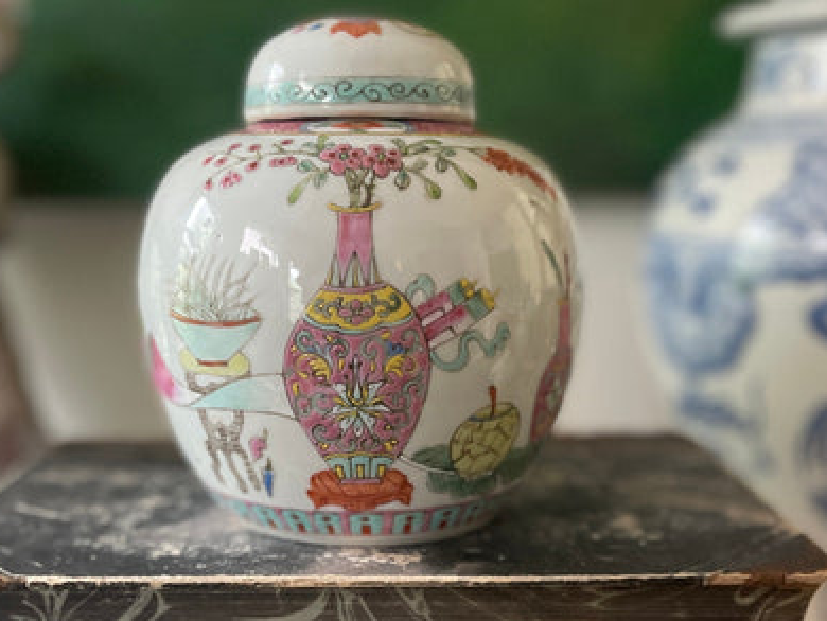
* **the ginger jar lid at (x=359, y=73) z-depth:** 37.7 cm
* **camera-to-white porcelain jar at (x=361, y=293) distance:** 36.1 cm
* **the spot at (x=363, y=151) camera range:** 36.7 cm
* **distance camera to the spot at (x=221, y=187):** 37.1 cm
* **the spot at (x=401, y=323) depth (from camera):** 36.2 cm
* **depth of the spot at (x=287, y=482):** 38.0 cm
